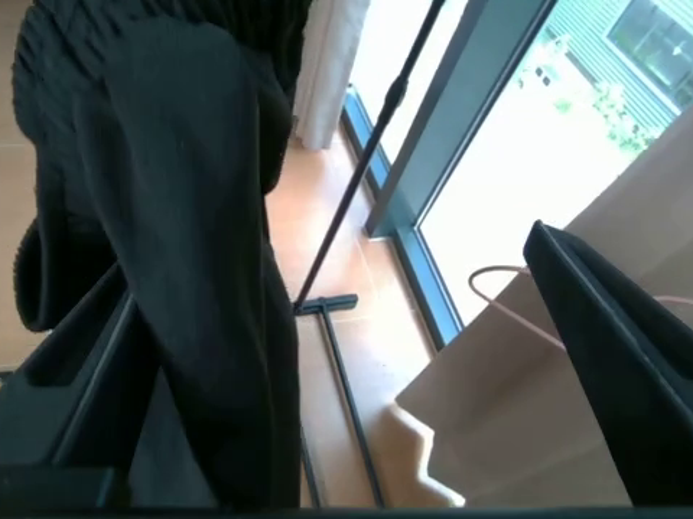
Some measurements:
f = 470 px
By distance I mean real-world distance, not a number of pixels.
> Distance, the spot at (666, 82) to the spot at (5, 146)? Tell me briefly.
Estimated: 1.8 meters.
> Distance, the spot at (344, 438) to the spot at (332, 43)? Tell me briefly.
Estimated: 1.2 meters.
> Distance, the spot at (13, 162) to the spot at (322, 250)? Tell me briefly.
Estimated: 1.1 meters.
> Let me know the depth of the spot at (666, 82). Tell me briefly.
Somewhere near 0.8 meters.
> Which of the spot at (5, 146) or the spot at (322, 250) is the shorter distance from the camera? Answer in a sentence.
The spot at (322, 250) is the nearer one.
